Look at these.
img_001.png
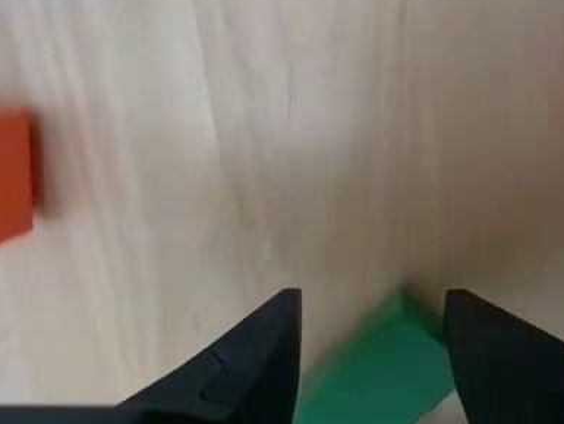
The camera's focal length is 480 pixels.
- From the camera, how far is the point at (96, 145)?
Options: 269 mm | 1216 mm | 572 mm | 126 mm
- 126 mm
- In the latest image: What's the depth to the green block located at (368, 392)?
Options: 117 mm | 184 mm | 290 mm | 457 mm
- 117 mm
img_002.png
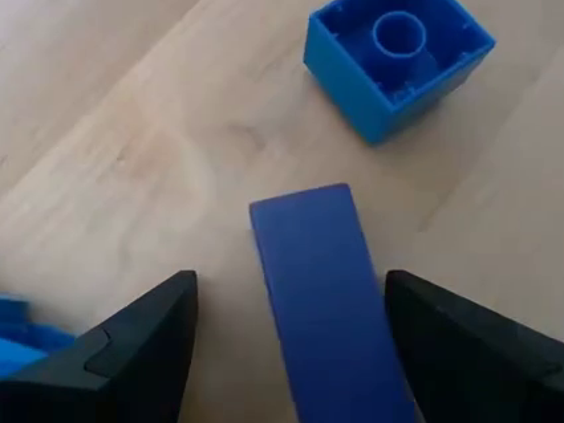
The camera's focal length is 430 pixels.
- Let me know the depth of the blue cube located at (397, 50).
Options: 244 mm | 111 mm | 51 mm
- 111 mm
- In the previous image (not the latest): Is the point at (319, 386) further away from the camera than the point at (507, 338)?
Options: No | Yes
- Yes
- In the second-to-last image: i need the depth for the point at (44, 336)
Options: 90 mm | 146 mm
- 146 mm
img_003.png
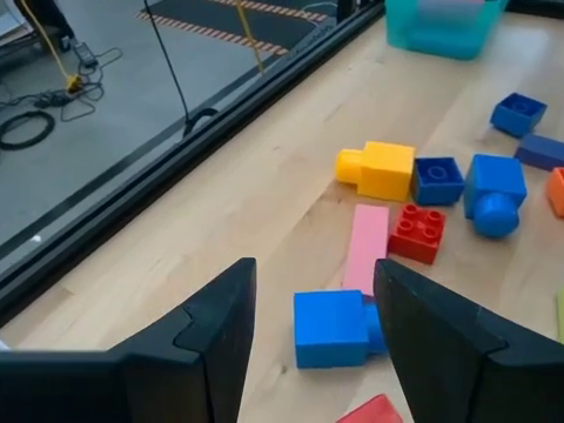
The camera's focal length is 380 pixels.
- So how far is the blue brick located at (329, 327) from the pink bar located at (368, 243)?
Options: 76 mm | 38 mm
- 76 mm
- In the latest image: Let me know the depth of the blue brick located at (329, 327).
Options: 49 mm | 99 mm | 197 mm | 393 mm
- 197 mm
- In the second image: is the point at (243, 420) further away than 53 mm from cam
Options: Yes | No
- Yes
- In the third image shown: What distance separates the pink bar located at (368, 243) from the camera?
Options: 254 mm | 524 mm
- 254 mm
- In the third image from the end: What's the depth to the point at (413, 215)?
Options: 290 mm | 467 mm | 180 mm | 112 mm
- 112 mm
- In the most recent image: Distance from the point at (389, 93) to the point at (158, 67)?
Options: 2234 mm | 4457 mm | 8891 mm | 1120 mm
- 2234 mm
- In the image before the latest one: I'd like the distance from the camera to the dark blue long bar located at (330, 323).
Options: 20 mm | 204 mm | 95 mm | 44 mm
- 95 mm
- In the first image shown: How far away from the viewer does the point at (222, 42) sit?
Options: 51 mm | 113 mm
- 113 mm
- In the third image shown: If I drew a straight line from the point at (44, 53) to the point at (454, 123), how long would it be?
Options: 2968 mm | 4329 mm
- 2968 mm
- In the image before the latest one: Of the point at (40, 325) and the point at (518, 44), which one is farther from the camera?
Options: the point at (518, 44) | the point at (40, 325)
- the point at (518, 44)
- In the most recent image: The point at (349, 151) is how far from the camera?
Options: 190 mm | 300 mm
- 300 mm
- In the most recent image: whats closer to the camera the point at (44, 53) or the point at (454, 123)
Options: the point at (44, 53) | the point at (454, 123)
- the point at (454, 123)
